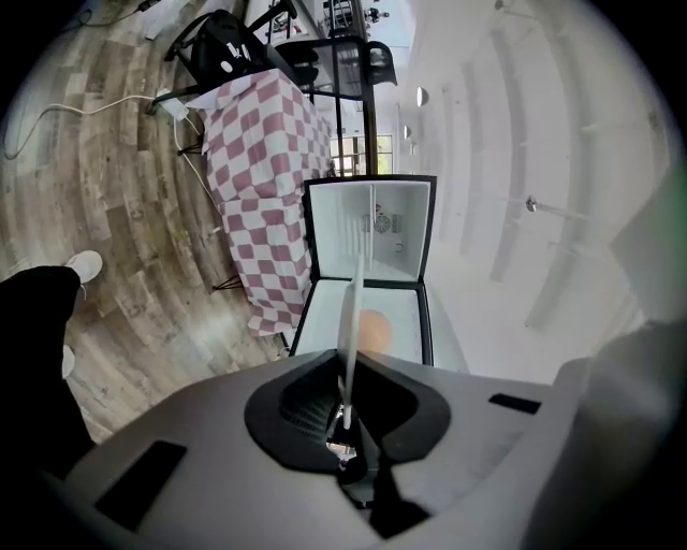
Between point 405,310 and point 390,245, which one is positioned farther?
point 390,245

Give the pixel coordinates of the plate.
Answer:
(350, 323)

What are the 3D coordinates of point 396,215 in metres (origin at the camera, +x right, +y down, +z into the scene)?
(0.251, -0.273, 0.712)

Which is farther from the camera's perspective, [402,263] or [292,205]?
[402,263]

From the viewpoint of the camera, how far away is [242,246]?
60.5cm

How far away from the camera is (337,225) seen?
0.789 m

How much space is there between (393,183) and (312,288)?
18.26 inches

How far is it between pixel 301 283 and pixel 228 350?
38.88 inches

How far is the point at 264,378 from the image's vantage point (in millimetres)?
66

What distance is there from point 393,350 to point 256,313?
27.97 inches

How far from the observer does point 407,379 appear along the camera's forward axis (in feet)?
0.213

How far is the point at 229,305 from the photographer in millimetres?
1060

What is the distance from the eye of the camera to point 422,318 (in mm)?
505

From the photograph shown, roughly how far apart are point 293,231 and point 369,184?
30.5cm

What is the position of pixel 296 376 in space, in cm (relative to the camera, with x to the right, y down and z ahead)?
(-2.3, 5.0, 7.0)

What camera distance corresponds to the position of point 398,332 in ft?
1.609

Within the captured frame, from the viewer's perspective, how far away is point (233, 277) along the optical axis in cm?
107.8

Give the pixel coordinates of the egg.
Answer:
(375, 327)

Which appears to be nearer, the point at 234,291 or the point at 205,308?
the point at 205,308
